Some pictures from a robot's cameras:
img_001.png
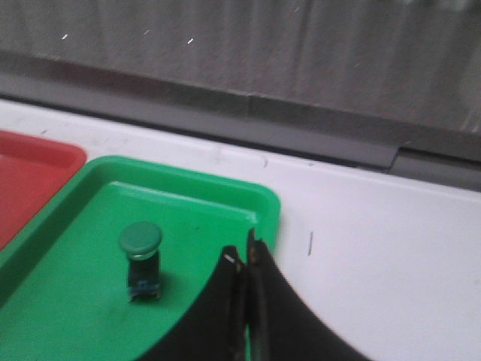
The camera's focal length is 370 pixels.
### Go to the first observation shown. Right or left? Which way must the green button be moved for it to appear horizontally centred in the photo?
Right.

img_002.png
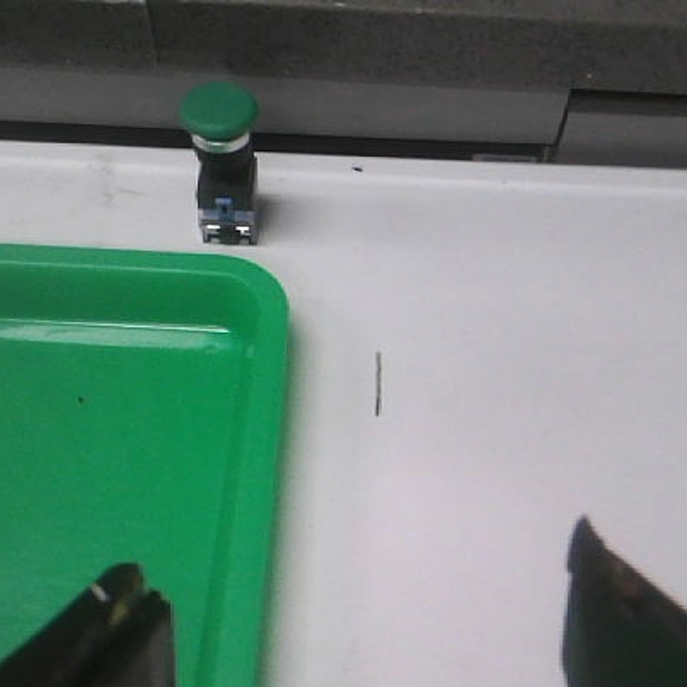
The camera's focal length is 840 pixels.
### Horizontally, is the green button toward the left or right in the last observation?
Left.

